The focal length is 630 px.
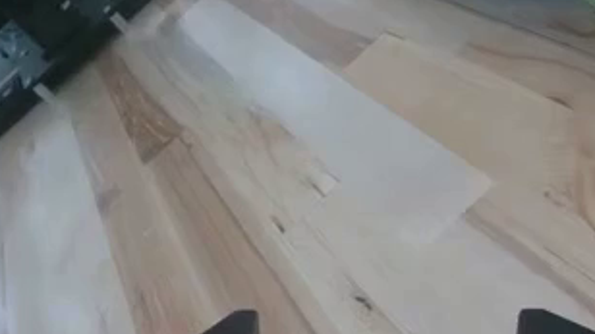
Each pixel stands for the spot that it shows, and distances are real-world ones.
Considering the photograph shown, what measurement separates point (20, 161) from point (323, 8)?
1.068 feet

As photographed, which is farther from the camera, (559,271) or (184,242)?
(184,242)

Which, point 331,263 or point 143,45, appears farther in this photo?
point 143,45

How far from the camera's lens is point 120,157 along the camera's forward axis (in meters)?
0.471

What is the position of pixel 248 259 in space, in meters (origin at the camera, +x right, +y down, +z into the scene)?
(-0.024, 0.046, 0.309)

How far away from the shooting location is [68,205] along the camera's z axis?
468 mm

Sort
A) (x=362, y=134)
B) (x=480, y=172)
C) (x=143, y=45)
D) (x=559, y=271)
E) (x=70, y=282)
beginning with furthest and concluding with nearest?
(x=143, y=45) > (x=70, y=282) > (x=362, y=134) > (x=480, y=172) > (x=559, y=271)

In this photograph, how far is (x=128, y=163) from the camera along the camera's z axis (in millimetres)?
455

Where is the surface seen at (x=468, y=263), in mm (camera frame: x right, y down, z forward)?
(65, 37, 233)

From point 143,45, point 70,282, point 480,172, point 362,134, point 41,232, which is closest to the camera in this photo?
point 480,172

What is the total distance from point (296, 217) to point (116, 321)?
117 mm

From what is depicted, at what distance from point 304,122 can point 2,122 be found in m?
0.442

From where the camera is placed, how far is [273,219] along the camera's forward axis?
31.8 cm

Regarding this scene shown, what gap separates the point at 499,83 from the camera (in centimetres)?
29.0

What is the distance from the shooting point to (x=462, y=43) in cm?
32.5

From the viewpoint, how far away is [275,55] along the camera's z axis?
437 millimetres

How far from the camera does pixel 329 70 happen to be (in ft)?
1.255

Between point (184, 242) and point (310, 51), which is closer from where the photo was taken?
point (184, 242)

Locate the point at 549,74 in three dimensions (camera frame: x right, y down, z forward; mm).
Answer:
(111, -41, 275)

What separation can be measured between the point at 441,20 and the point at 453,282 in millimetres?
174

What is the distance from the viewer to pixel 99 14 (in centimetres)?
66.5

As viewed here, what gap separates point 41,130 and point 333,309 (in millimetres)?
444

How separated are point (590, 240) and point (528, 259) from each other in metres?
0.022
